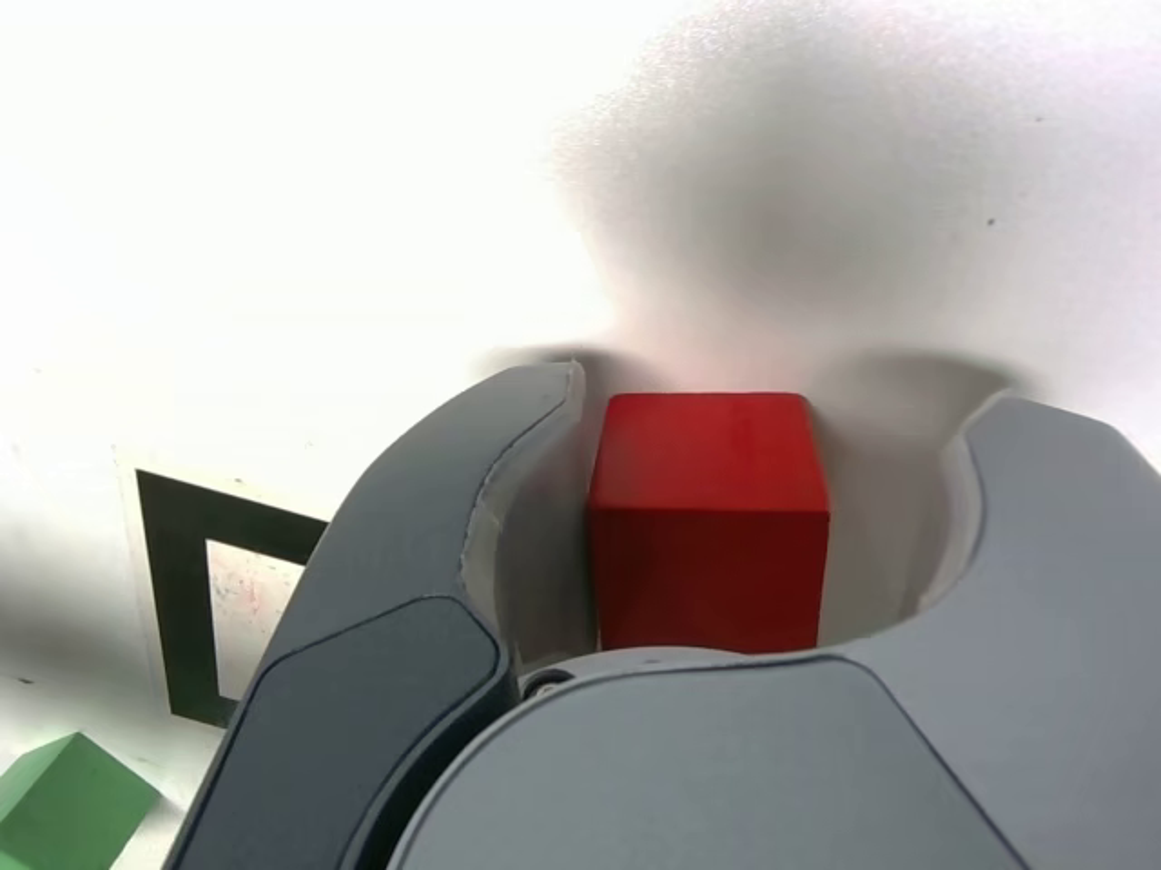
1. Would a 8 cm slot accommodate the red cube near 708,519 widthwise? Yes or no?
Yes
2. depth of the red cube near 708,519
Its depth is about 115 mm.
